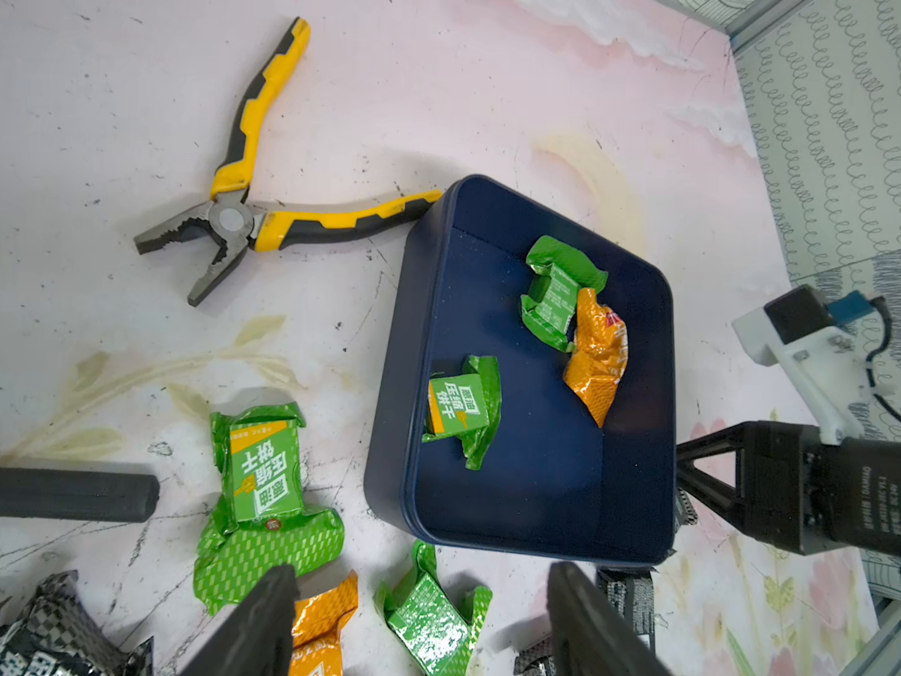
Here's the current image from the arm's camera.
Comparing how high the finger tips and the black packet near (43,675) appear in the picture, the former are higher.
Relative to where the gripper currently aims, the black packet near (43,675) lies 14 cm left and 8 cm down.
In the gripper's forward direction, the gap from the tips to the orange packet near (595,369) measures 19 cm.
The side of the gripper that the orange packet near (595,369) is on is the right.
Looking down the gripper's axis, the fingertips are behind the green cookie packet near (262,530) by 7 cm.
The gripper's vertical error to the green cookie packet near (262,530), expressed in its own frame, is 6 cm down.
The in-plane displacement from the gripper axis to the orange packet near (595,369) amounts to 12 cm right and 5 cm down.
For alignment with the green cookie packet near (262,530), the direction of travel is left.
